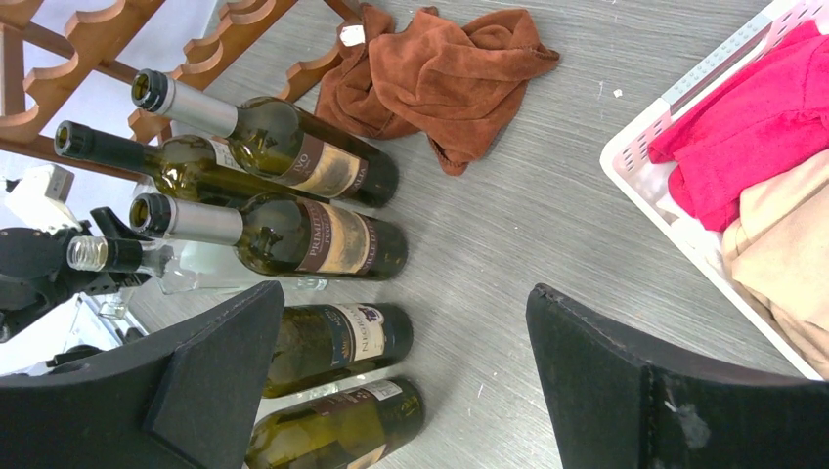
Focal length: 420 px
Moving the wine bottle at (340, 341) horizontally to reach the basket at (769, 26): right or left? Answer: right
Say whether the basket at (769, 26) appears up or down from the wine bottle in the image. Answer: up
